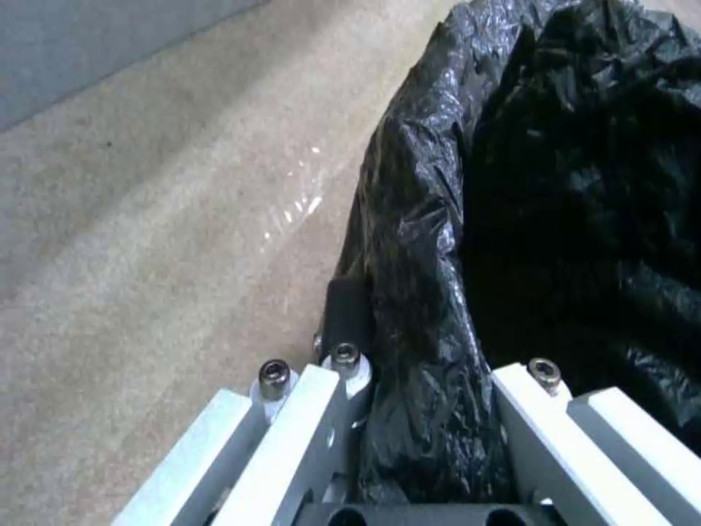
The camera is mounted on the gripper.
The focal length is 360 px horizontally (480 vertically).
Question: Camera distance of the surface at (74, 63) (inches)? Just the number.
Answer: 12.8

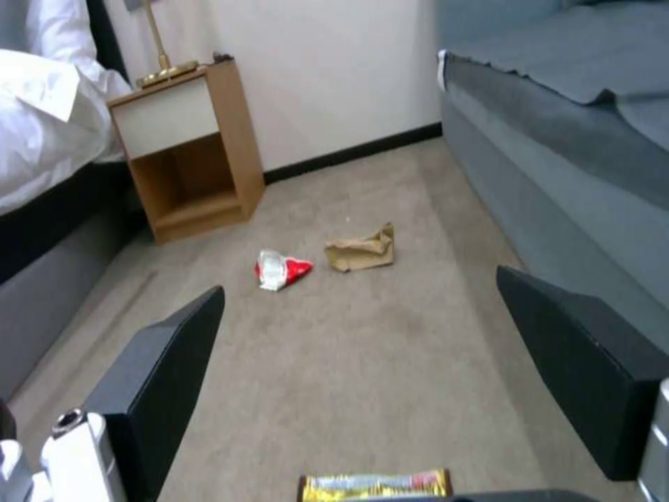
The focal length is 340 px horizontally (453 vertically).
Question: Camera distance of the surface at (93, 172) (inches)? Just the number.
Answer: 47.6

